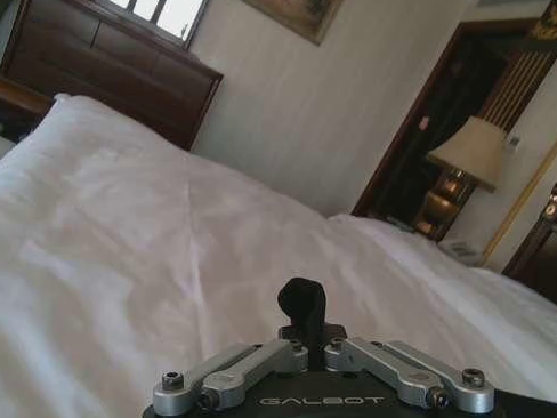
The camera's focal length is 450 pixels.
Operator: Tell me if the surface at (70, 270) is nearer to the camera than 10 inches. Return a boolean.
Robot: false
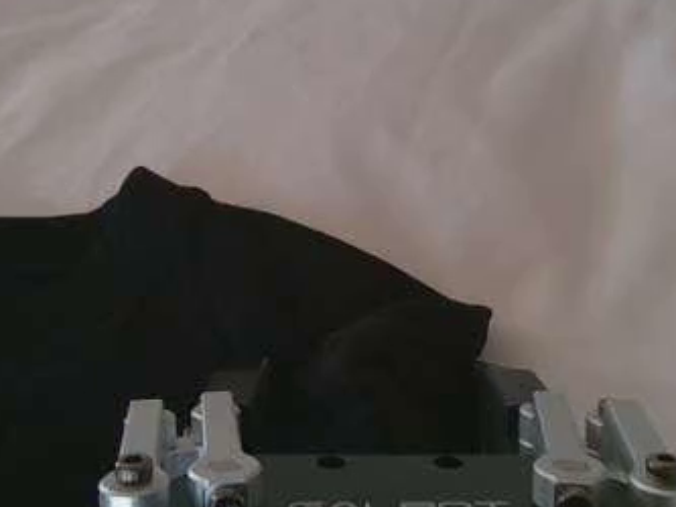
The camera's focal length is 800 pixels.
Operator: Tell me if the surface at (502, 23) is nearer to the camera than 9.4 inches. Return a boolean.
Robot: false
